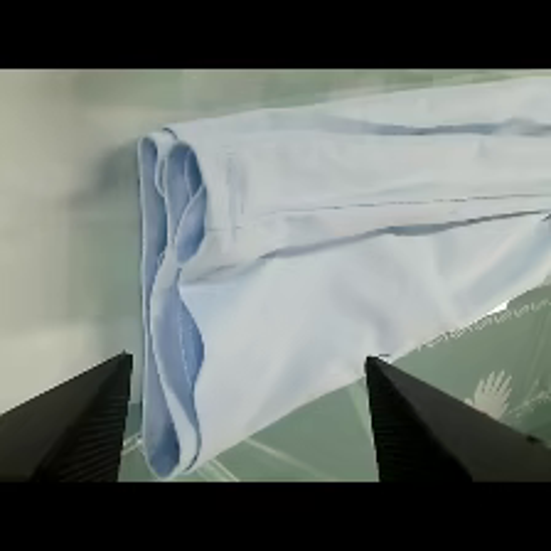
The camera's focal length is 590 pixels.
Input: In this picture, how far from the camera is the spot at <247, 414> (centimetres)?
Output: 25.7 centimetres from the camera.
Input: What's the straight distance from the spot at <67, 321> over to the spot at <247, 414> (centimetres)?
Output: It's about 9.0 centimetres.
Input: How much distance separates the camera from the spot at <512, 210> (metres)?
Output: I'd say 0.409 metres.
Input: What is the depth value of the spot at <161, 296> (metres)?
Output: 0.220 metres.
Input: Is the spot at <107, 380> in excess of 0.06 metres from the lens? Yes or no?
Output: Yes.
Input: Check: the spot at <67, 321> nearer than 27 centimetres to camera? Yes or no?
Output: Yes.
